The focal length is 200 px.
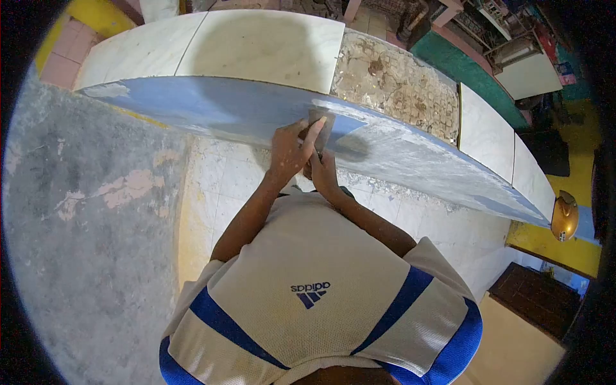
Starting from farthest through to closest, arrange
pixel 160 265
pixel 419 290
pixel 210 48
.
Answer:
pixel 160 265, pixel 210 48, pixel 419 290

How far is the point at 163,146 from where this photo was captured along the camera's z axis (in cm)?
104.2

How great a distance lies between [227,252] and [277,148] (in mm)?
234

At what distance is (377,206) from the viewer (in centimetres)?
159.6

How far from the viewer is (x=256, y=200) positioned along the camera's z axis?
38.1cm

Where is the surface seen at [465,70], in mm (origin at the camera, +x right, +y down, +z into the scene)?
(1629, -1262, 1202)

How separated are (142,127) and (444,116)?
128.9 cm

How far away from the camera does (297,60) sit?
0.281 m

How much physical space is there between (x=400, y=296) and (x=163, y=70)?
0.539 m

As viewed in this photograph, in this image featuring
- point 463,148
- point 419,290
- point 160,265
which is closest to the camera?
point 419,290

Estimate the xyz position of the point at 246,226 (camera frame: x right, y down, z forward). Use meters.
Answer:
(-0.116, 0.064, 0.373)

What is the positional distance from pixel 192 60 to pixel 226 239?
0.374 m

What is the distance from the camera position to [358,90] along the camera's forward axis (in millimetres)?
305

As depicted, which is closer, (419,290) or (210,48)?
(419,290)

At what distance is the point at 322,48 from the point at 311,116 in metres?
0.131

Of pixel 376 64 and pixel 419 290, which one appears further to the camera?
pixel 376 64

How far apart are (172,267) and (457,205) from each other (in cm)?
294.9

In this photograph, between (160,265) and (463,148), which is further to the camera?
(160,265)

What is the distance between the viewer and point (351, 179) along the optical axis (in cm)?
155.9

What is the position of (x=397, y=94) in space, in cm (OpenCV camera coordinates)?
(17.2, -18.7, 30.8)

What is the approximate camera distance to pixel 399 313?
6.17 inches

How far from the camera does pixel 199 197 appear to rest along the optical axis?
1494mm

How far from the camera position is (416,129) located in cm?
32.5
